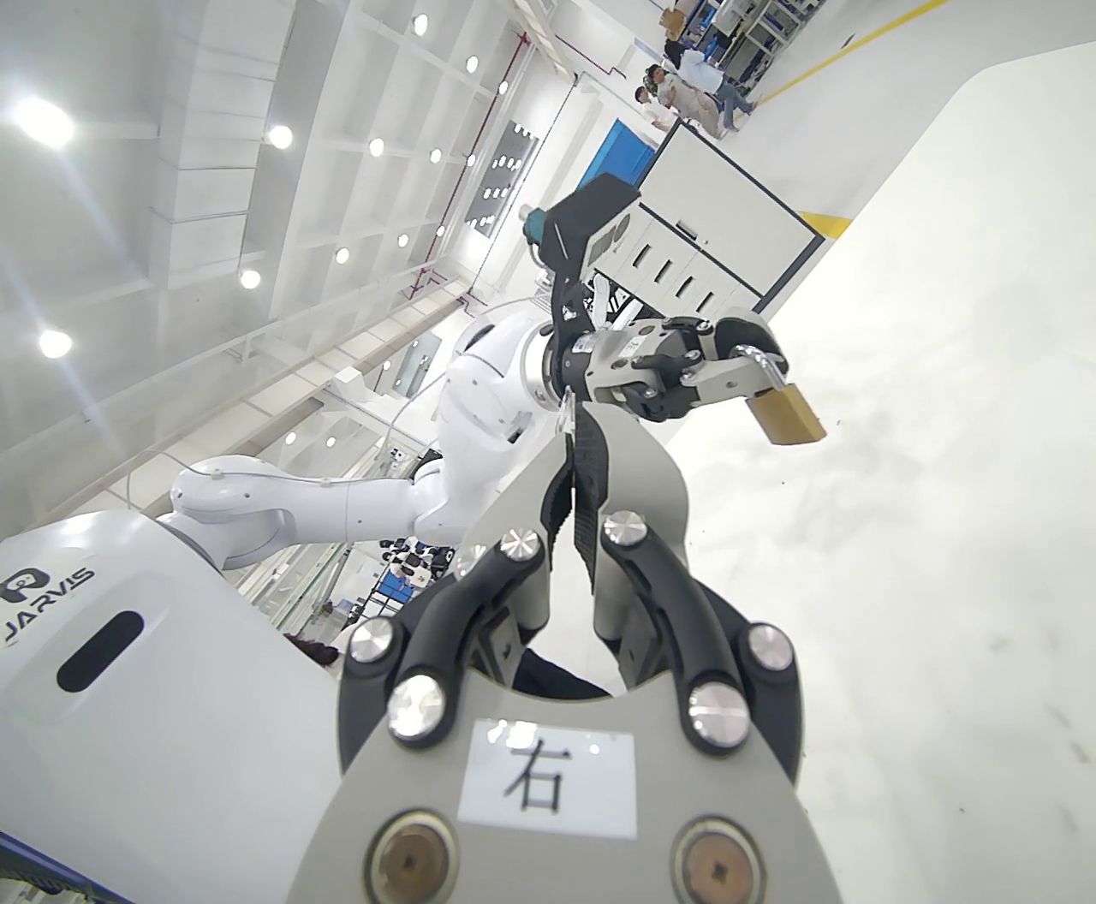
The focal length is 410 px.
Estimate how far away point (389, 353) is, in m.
5.235
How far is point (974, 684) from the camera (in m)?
0.161
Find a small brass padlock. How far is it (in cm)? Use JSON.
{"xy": [789, 418], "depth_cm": 22.8}
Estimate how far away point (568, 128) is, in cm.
511.5
